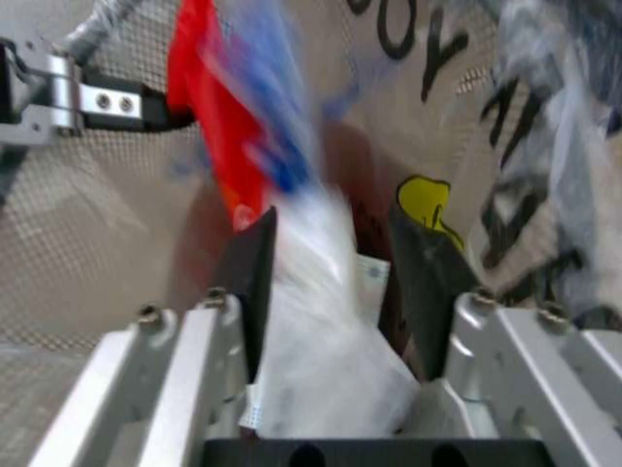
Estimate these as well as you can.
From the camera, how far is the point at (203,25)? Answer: About 160 mm
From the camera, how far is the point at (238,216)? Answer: About 172 mm
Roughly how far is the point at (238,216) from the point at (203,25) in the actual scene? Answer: About 74 mm
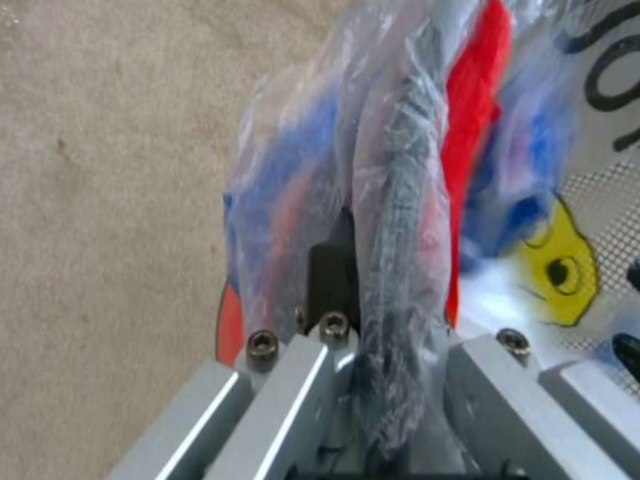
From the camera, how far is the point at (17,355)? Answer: About 380 mm
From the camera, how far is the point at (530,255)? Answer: About 211 mm
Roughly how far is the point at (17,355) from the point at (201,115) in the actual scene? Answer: About 312 mm
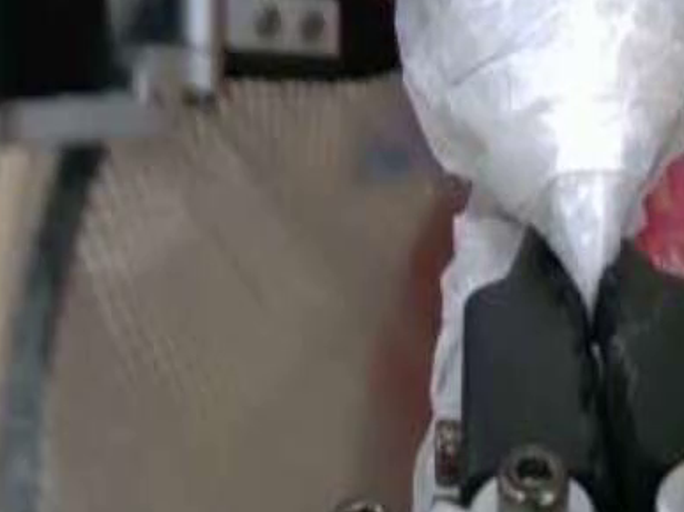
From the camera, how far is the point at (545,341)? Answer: About 106 mm
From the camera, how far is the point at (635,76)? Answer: About 115 mm
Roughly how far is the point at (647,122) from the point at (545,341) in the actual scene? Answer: About 29 mm
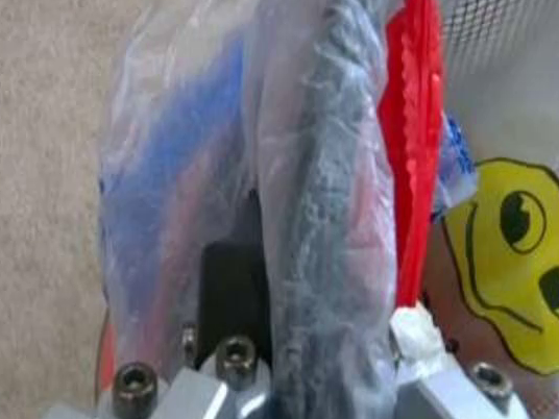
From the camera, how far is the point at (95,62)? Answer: About 601 mm
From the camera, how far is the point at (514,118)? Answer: About 197 mm
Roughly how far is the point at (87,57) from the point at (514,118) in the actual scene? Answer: About 523 mm
